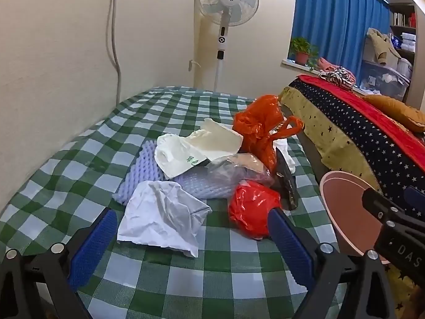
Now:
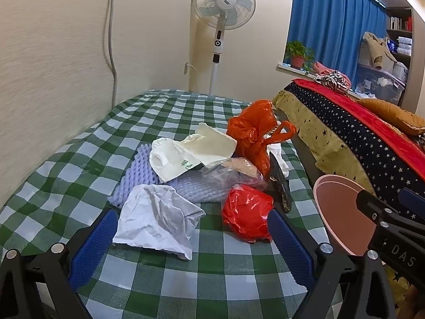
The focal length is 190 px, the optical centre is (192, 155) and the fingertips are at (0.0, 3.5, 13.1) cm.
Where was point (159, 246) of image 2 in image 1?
[165, 244]
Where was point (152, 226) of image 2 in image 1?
[157, 223]
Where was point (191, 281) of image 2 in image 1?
[197, 279]
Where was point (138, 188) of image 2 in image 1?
[143, 185]
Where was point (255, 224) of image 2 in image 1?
[262, 221]
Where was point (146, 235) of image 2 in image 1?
[152, 233]
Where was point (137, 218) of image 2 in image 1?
[142, 215]
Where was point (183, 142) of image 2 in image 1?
[189, 138]
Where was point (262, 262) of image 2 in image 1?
[269, 259]
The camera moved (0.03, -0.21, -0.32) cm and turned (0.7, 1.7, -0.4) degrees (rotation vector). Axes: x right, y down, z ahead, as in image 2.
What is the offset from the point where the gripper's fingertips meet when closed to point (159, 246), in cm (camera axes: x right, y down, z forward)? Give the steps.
Match in image 1: (165, 244)
Lens distortion: too large to triangulate
Depth ≈ 17.4 cm
Right of the camera ≈ -3.3 cm
Down from the camera ≈ 9.2 cm
From the fingertips = (right, down, depth) - fingertips = (-3.3, 9.2, 17.4) - (0.0, 3.5, 13.1) = (-3.3, 5.7, 4.3) cm
If I closed now, would that point be between the fingertips? no
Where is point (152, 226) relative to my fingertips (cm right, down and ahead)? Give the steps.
Match in image 1: (157, 223)
Lens distortion: small
Without the rotation = (157, 223) rotated by (-0.7, -1.7, 0.4) degrees = (150, 226)
Parallax in x = 150 - 152 = -2 px, too small to triangulate
Depth ≈ 18.7 cm
Right of the camera ≈ -4.3 cm
Down from the camera ≈ 7.4 cm
From the fingertips = (right, down, depth) - fingertips = (-4.3, 7.4, 18.7) - (0.0, 3.5, 13.1) = (-4.3, 3.9, 5.6) cm
If I closed now, would that point be between the fingertips? no
